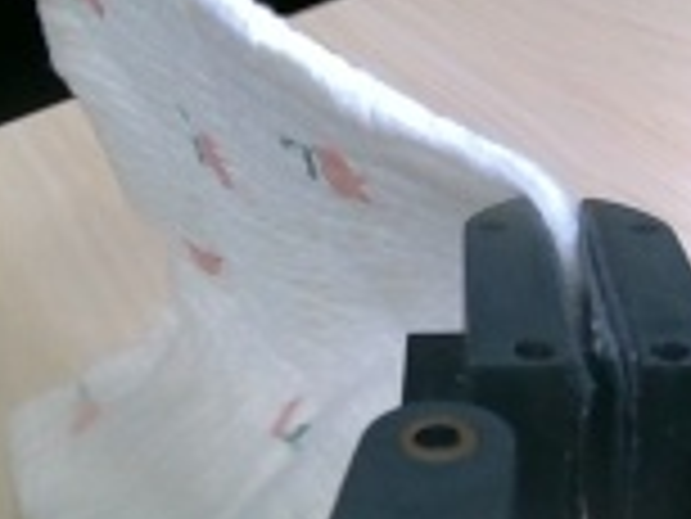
> Judge whether the surface at [444, 24] lies more than 34 cm away from the camera. Reply YES or NO.
YES
> What's the depth to the surface at [553, 245] in centimetres? Number only.
9.6
> Depth estimate for the surface at [164, 476], please. Measure in centimetres. Number only.
38.4
> Could you check which is nearer to the camera, the surface at [15, 178] or the surface at [517, 264]?
surface at [517, 264]
> I'd like the distance from the camera to the surface at [688, 340]. Measure in centimetres. Number only.
7.8
